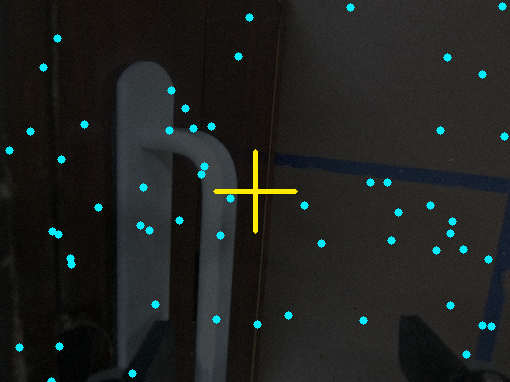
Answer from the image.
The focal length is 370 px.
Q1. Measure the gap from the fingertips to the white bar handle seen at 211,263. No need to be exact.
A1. 6 centimetres

